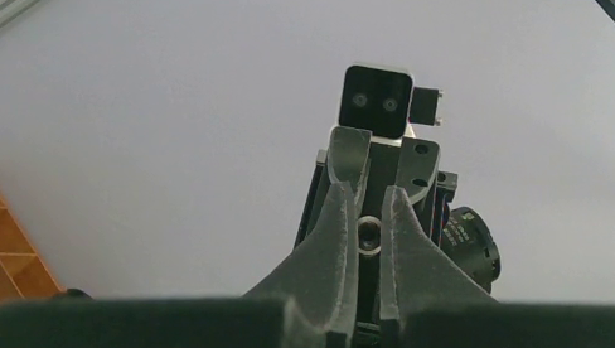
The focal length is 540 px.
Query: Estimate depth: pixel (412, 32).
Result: 81.9 centimeters
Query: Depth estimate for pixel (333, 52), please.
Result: 83.7 centimeters
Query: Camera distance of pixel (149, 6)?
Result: 87.9 centimeters
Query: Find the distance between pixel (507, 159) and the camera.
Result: 78.2 centimeters
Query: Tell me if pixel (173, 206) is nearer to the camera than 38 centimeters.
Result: no
